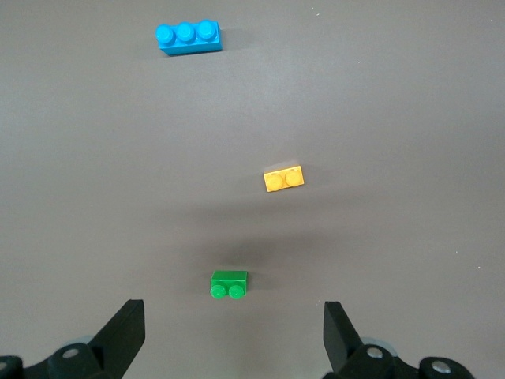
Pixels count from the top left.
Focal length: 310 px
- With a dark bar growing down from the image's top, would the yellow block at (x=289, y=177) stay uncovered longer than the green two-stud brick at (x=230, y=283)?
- No.
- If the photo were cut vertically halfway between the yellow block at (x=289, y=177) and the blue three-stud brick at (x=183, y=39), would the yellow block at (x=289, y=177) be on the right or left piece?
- Right.
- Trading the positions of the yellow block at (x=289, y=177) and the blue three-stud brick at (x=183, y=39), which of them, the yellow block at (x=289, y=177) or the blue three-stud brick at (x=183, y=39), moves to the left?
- The yellow block.
